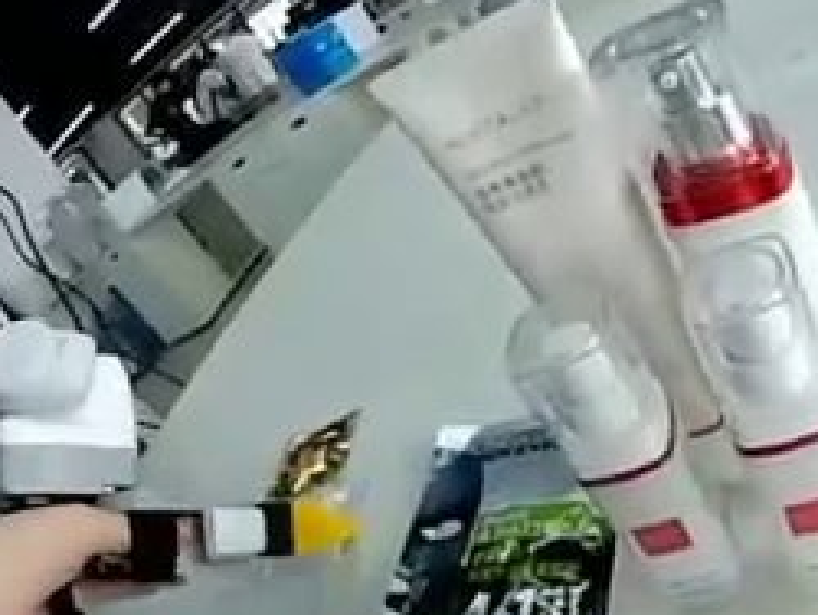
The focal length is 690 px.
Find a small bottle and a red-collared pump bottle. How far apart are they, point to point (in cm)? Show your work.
Small bottle: pixel (574, 368), depth ≈ 16.0 cm
Red-collared pump bottle: pixel (714, 155), depth ≈ 16.0 cm
Difference in the image plane ≈ 6.6 cm
Depth difference = 16.0 - 16.0 = 0.0 cm
Straight-line distance = √(difference in the image plane² + depth difference²) = √(6.6² + 0.0²) = 6.6 cm
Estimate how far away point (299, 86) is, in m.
2.660
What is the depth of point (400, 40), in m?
2.556
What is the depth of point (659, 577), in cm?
20.5
